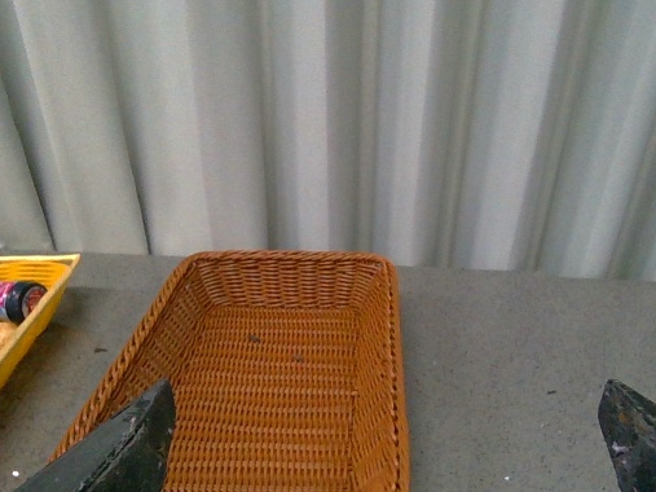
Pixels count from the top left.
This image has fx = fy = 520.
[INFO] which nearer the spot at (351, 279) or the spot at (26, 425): spot at (26, 425)
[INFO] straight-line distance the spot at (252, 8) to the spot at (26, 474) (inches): 20.6
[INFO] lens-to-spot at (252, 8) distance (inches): 23.8
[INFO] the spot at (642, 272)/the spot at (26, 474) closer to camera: spot at (26, 474)
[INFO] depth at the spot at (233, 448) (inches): 16.3
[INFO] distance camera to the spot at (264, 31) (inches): 24.5
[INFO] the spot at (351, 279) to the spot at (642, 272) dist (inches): 16.5
